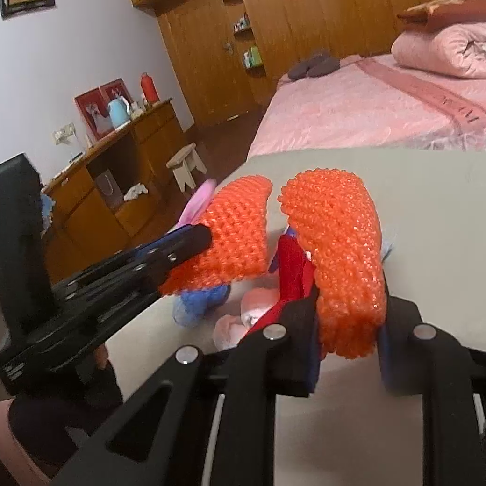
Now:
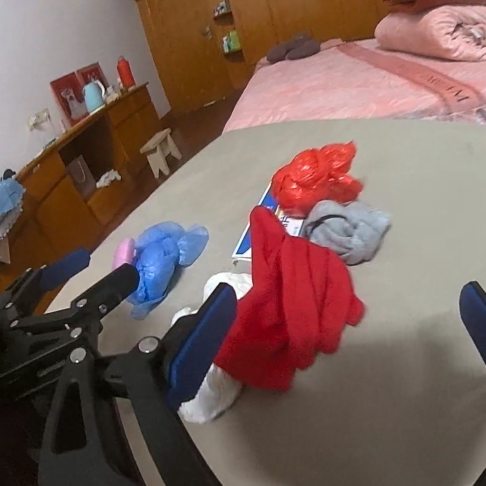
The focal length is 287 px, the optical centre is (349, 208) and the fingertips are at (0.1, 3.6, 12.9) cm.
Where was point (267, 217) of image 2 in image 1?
[291, 244]
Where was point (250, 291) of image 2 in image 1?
[278, 304]
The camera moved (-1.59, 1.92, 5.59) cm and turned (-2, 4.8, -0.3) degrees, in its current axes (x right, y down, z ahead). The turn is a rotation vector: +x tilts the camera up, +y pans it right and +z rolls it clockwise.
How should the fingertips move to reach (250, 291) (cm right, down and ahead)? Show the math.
Same point in image 1: (278, 304)
Lens distortion: small
Without the rotation = (278, 304) rotated by (2, -4.8, 0.3) degrees = (252, 295)
Disparity in y = 295 − 291 = 4 px, too small to triangulate
Depth ≈ 16.6 cm
Right of the camera ≈ -6.2 cm
Down from the camera ≈ 5.1 cm
Offset = (right, down, depth) − fingertips = (-6.2, 5.1, 16.6) − (0.1, 3.6, 12.9) = (-6.3, 1.5, 3.7) cm
Is that point where the fingertips would close? no
